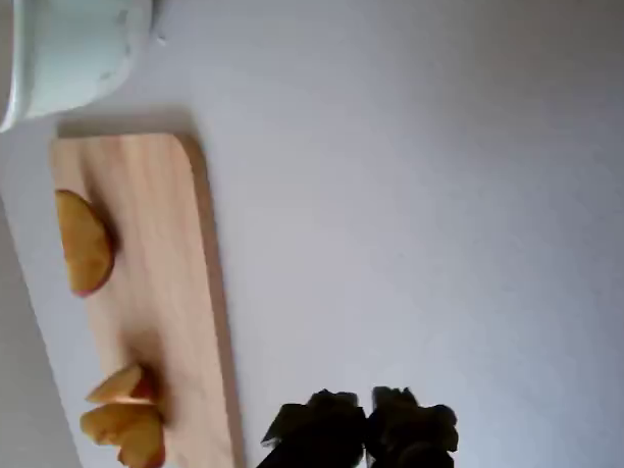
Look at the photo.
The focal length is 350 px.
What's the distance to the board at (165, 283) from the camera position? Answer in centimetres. 19.5 centimetres
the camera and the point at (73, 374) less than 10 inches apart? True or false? false
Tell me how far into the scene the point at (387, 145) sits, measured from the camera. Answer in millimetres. 118 millimetres
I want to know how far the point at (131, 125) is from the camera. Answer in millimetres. 179 millimetres
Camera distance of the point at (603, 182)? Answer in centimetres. 9.4 centimetres
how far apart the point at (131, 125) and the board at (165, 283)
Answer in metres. 0.086 metres
